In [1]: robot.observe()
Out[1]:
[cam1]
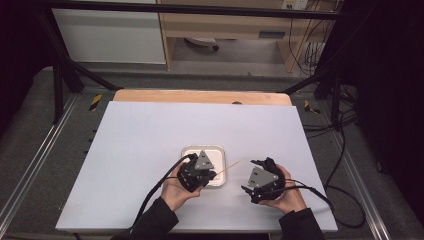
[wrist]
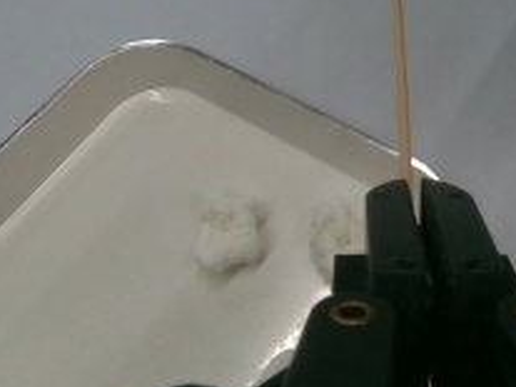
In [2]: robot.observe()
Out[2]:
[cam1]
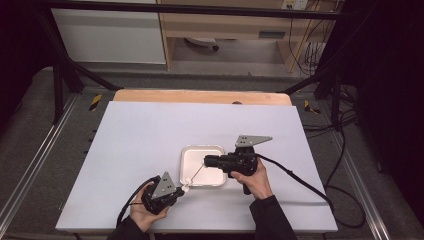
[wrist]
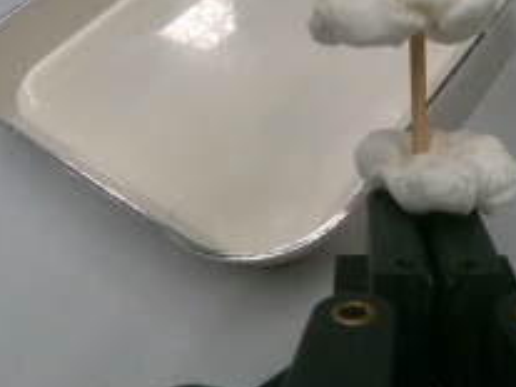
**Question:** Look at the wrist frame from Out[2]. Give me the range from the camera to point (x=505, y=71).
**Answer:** 168 mm

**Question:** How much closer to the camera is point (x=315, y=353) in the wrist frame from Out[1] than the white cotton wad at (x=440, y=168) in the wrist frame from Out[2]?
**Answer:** 22 mm

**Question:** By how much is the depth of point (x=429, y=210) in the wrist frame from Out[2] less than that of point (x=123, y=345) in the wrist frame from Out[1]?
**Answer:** 83 mm

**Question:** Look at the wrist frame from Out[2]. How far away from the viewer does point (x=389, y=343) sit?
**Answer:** 63 mm

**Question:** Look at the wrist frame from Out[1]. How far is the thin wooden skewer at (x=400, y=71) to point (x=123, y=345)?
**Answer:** 134 mm

